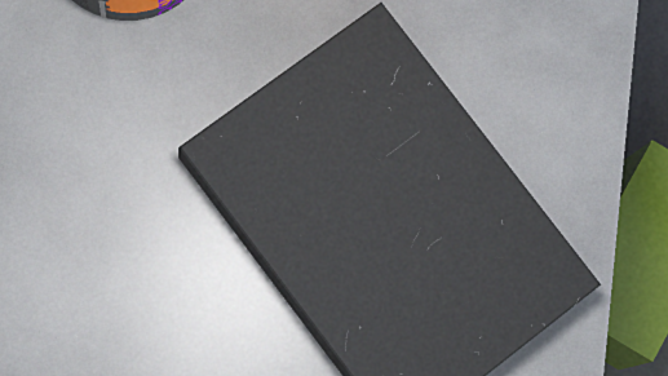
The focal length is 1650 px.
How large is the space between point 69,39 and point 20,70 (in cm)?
2.4

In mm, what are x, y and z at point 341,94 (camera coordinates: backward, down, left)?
(-675, -38, -3)

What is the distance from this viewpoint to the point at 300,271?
661 millimetres

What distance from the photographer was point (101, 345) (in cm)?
67.1

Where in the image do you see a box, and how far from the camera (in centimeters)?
(388, 221), 66.8 centimeters

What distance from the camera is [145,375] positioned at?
67.1cm

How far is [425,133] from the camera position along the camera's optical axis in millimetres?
676

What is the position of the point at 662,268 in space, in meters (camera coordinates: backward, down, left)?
(-0.871, 0.042, -0.173)

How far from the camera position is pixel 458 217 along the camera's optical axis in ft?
2.202

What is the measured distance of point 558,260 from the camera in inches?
26.47

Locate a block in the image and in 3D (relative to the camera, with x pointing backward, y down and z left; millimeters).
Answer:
(659,247), at (-872, 31, -172)

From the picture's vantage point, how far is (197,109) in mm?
692

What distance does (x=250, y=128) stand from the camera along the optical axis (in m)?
0.669
